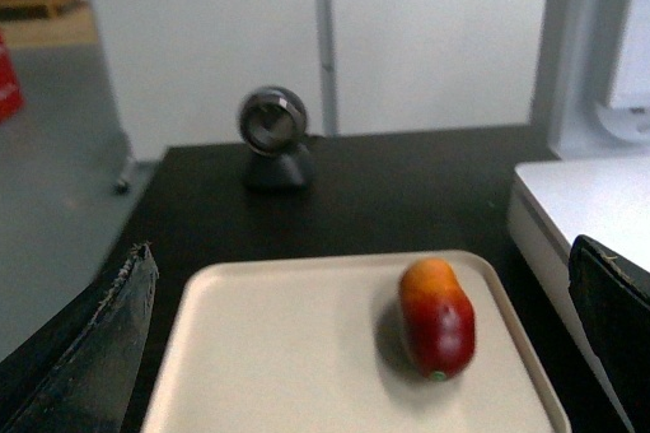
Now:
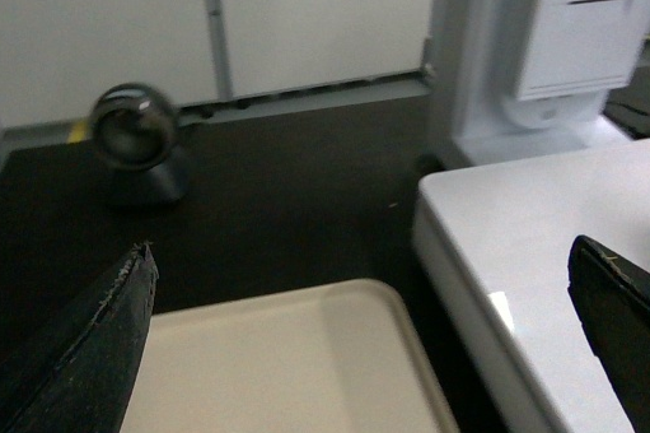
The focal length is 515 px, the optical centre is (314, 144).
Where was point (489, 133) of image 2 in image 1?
[585, 142]
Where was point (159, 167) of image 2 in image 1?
[288, 158]
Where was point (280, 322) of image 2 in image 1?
[385, 278]
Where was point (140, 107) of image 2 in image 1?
[280, 103]
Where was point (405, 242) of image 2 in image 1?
[500, 231]
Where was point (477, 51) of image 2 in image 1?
[572, 65]
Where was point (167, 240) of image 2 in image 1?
[291, 214]
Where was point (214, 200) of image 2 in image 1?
[331, 190]
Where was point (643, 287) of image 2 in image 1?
on the gripper
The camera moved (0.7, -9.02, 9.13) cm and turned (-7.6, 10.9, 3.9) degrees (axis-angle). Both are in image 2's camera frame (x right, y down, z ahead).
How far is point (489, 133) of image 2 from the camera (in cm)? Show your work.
Match in image 1: (585, 142)
Lens distortion: small
Without the rotation = (585, 142) rotated by (7.6, -10.9, -3.9) degrees = (469, 62)
Parallax in y = 62 - 133 = -71 px
Pixels from centre = 62 - 144 = -82 px
Depth = (focal length * move down - pixels from centre * move ahead) / parallax = (515 * (-9.02) - (-82) * 9.13) / (-71) = (-4645.3 - (-748.66)) / (-71) = -3896.64 / (-71) = 54.9 cm
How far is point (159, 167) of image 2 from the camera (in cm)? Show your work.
Match in image 1: (288, 158)
Lens distortion: small
Without the rotation = (288, 158) rotated by (7.6, -10.9, -3.9) degrees = (186, 94)
Parallax in y = 94 - 167 = -73 px
Pixels from centre = 94 - 144 = -50 px
Depth = (focal length * move down - pixels from centre * move ahead) / parallax = (515 * (-9.02) - (-50) * 9.13) / (-73) = (-4645.3 - (-456.5)) / (-73) = -4188.8 / (-73) = 57.4 cm
